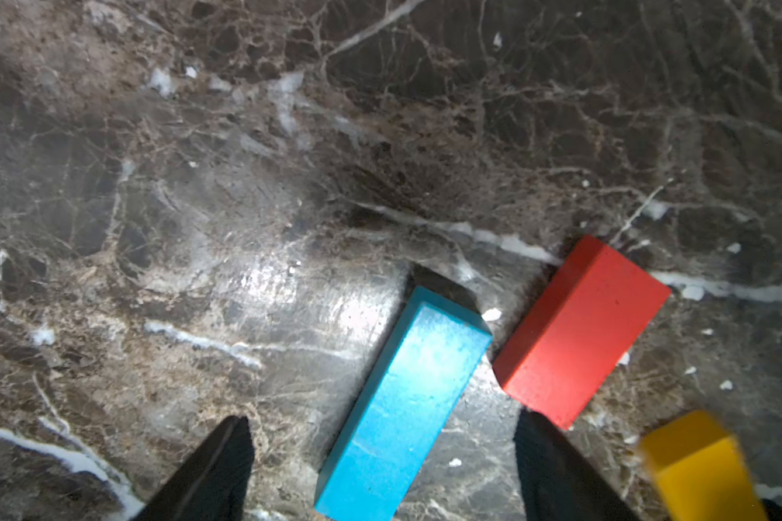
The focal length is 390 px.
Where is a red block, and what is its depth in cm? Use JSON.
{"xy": [599, 304], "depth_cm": 13.4}
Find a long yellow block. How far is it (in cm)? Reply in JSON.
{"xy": [692, 455], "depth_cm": 14.9}
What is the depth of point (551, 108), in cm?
13.7
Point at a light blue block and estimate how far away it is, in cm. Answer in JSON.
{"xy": [439, 340], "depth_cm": 13.8}
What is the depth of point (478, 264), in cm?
14.8
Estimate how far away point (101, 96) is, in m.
0.14
